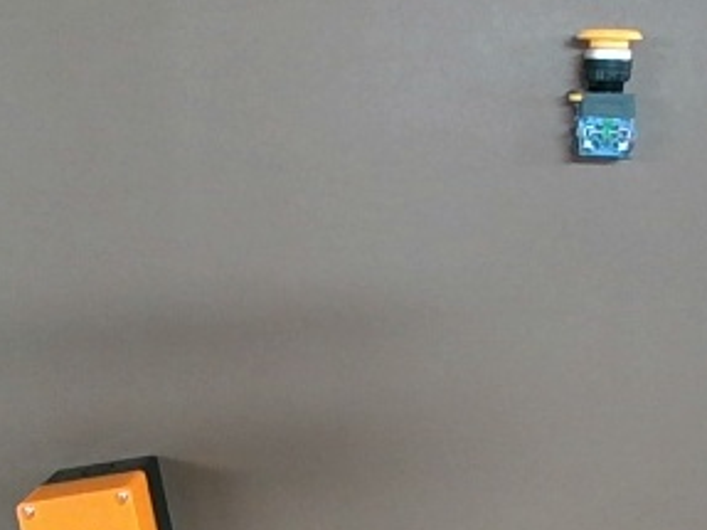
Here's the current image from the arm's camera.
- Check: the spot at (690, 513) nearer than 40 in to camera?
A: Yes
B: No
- A
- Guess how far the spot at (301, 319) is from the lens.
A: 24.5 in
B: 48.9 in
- A
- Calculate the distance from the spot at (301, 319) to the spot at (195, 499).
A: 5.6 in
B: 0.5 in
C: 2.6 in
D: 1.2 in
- A
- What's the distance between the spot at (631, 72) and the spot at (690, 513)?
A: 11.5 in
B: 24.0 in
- A
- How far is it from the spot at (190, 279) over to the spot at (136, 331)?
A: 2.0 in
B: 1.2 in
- A
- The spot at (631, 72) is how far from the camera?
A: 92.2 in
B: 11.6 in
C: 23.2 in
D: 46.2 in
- C
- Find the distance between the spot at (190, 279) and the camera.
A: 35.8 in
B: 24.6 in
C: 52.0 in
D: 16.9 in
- B
